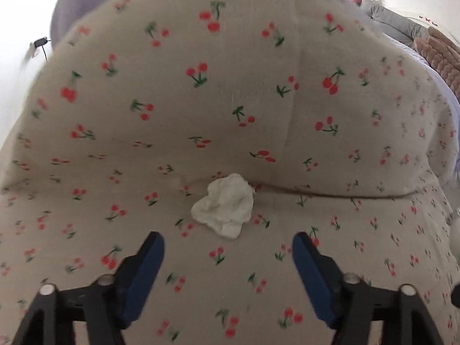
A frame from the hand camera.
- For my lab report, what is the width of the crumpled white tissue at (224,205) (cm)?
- 3.6 cm
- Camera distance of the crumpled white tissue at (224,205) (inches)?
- 5.8 in
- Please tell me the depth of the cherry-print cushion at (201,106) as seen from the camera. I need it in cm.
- 10.8 cm
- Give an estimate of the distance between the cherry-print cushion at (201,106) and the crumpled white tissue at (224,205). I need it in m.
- 0.068 m
